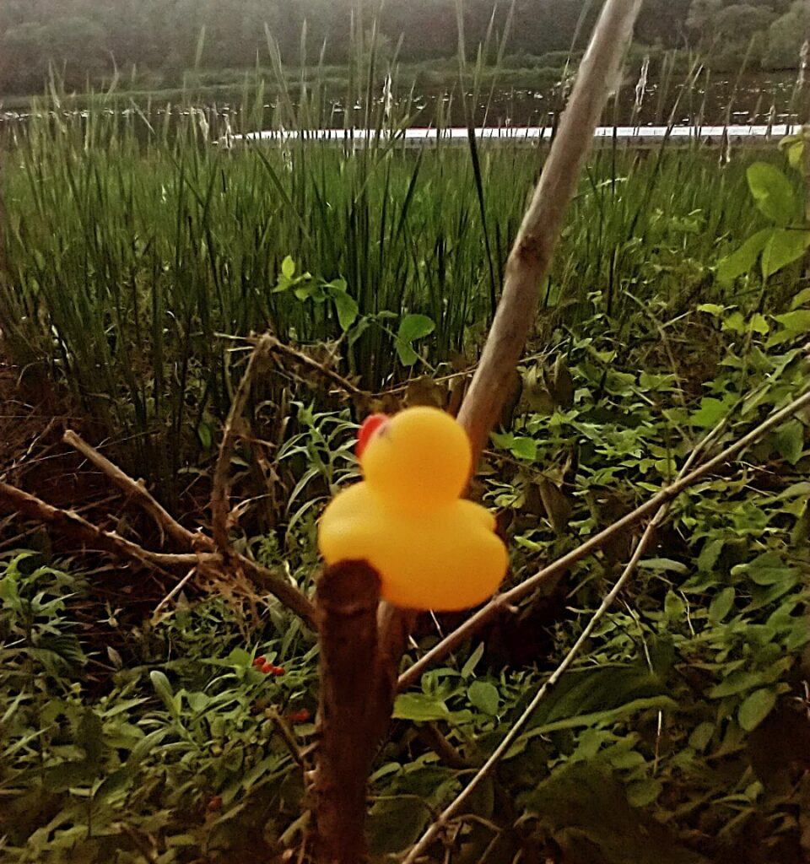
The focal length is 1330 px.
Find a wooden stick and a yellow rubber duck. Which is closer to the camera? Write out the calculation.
Wooden stick: pixel (228, 449), depth: about 42.7 cm
Yellow rubber duck: pixel (416, 515), depth: about 38.4 cm
Comparison: 38.4 < 42.7
Answer: yellow rubber duck
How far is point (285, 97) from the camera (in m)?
0.561
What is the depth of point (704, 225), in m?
0.607
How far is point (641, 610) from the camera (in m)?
0.595
